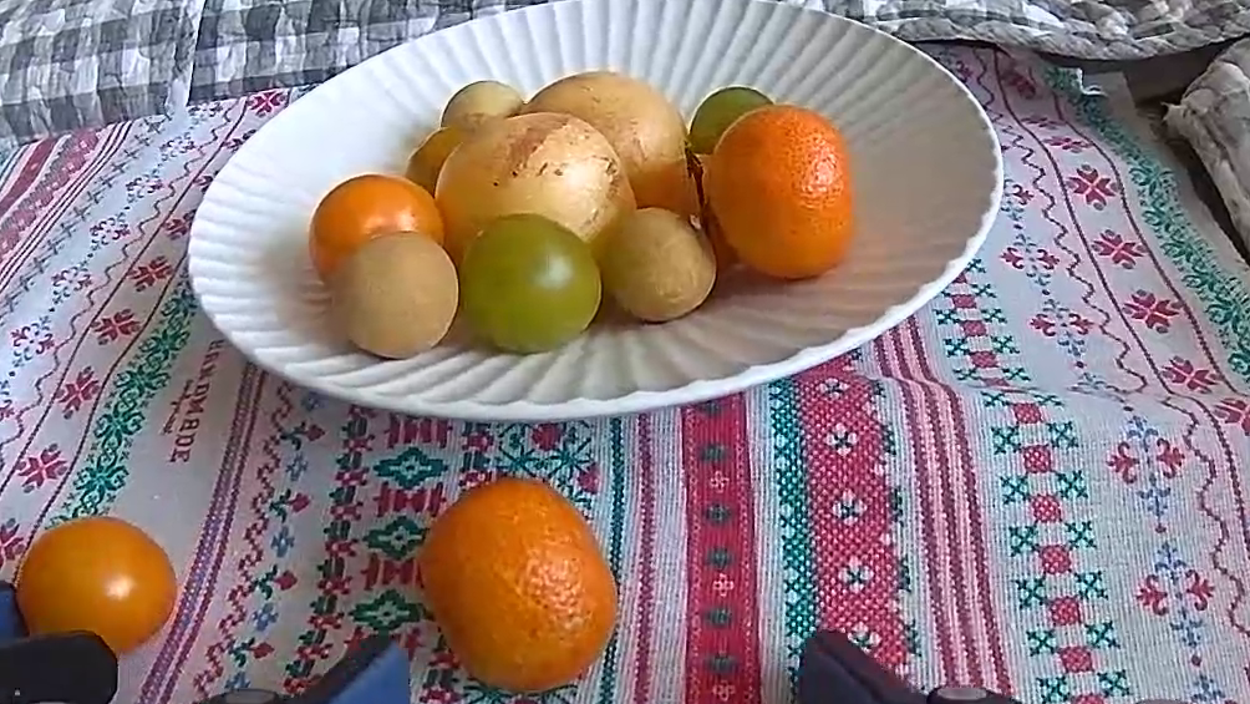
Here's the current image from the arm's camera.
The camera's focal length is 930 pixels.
From this view, does the dimpled mandarin at (518, 583) appear narrower than 1 cm?
no
The dimpled mandarin at (518, 583) won't move. To reach it, does the white ribbed plate at (609, 388) go up or down in the image?
down
